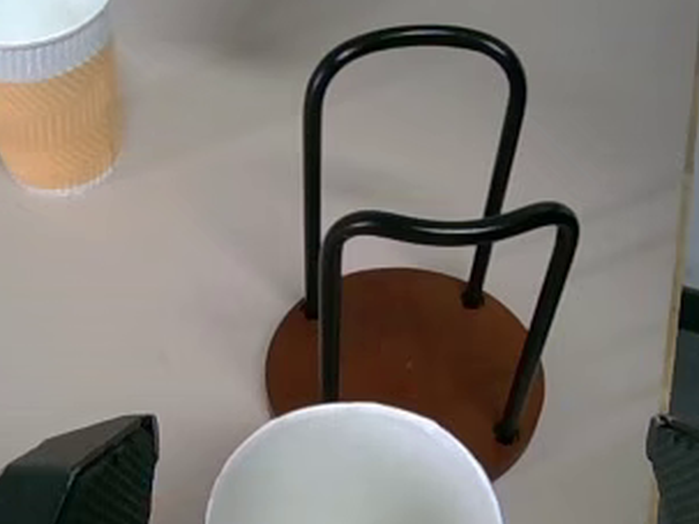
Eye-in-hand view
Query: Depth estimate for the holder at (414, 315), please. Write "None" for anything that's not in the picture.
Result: 35.7 centimetres
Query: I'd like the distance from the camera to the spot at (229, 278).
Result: 37.9 centimetres
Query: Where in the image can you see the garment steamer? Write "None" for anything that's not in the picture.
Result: None
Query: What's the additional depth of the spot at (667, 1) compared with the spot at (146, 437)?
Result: 41.4 centimetres
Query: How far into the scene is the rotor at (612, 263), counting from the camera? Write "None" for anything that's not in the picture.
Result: None
